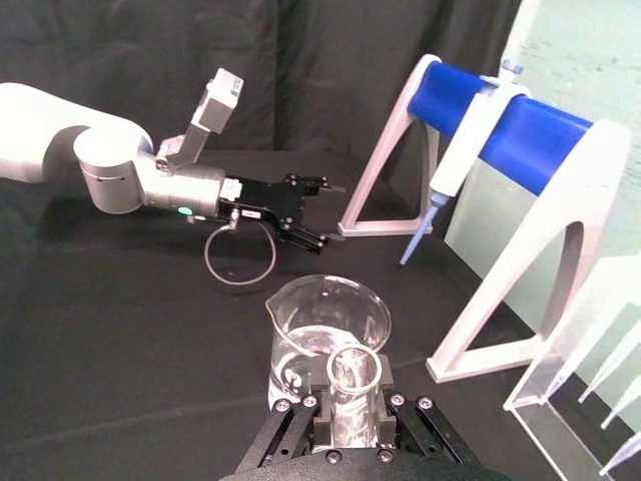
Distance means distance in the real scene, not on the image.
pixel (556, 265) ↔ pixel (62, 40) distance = 1.016 meters
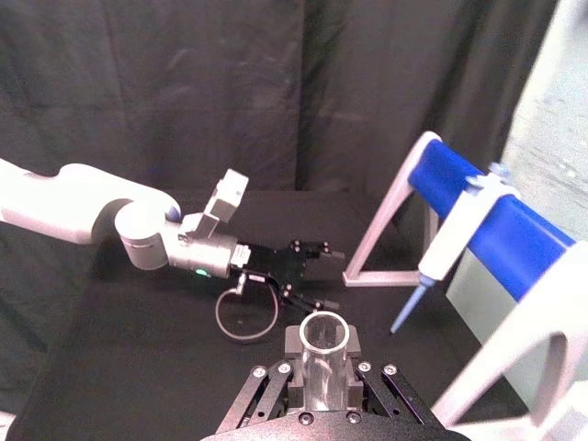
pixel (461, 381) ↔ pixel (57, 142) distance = 0.902 meters
